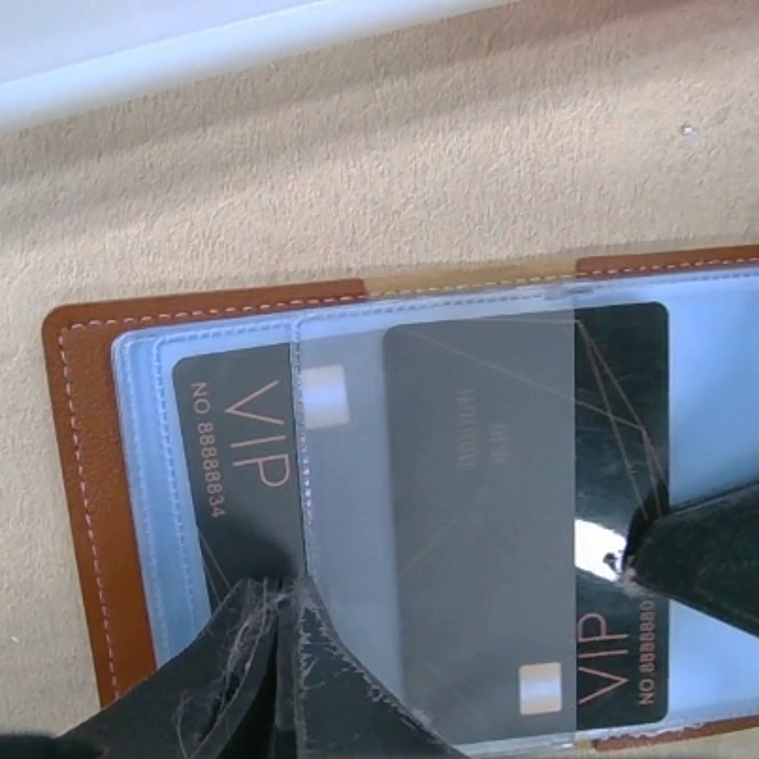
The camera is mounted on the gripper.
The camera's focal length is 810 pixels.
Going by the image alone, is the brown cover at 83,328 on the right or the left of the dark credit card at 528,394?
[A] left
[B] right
[A] left
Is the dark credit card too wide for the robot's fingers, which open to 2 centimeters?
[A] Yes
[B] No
[A] Yes
